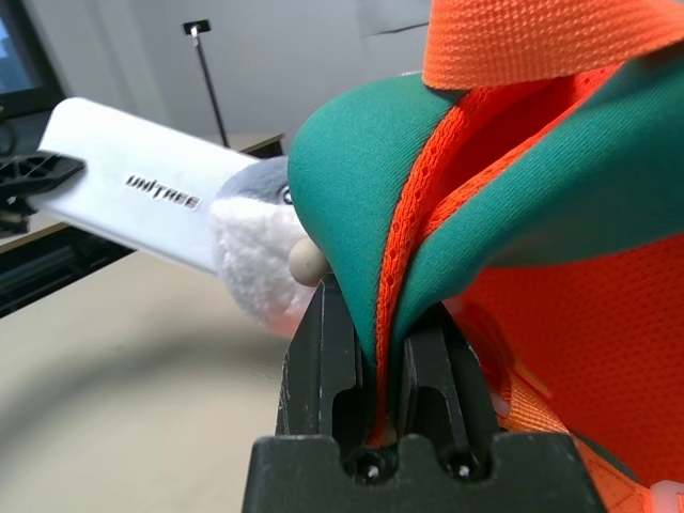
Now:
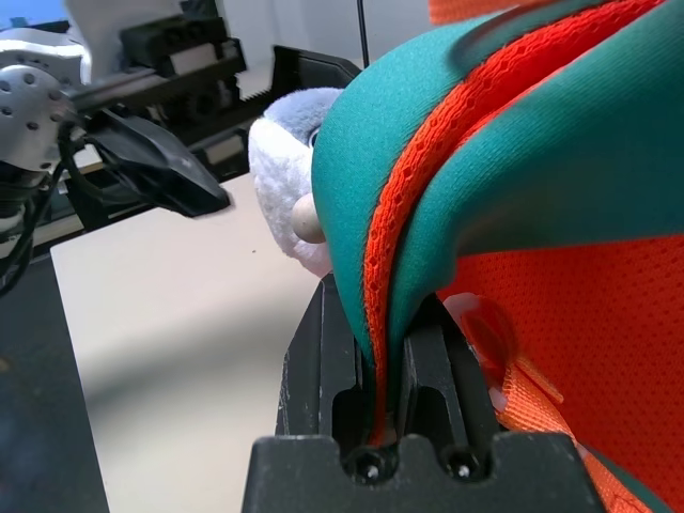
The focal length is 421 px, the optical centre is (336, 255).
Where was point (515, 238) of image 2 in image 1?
on the gripper
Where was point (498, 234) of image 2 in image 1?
on the gripper
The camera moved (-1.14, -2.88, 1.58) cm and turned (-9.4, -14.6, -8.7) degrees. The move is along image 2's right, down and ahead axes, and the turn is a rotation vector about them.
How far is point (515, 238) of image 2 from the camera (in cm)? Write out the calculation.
In image 1: it moves with the camera, so can't triangulate
Depth ≈ 9.9 cm
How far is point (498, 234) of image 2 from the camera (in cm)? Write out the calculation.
In image 1: it moves with the camera, so can't triangulate
Depth ≈ 9.7 cm
